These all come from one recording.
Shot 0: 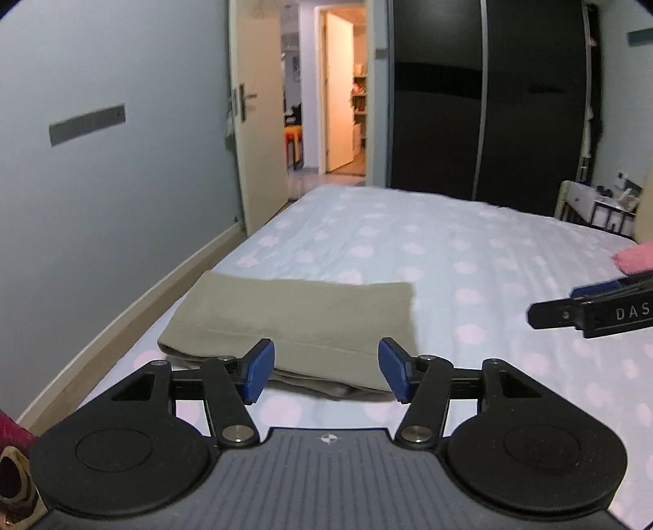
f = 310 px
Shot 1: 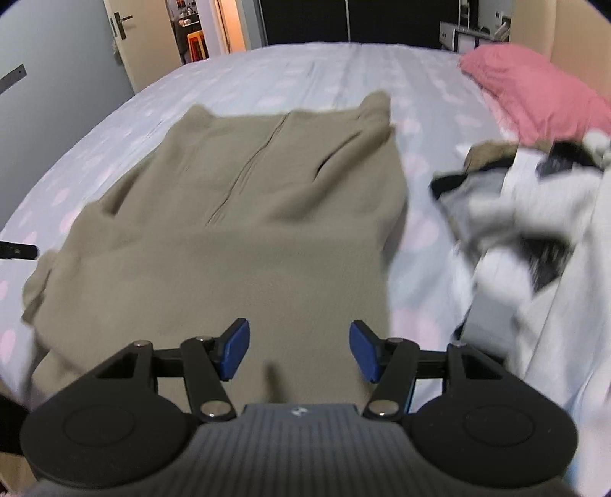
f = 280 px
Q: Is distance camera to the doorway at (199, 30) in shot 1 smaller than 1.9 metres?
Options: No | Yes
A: No
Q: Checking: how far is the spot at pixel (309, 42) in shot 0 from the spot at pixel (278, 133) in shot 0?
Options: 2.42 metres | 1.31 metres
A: 1.31 metres
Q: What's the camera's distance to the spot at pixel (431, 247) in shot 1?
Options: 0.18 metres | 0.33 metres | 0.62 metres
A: 0.33 metres
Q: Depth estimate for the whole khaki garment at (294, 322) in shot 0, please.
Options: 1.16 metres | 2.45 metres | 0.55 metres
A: 0.55 metres
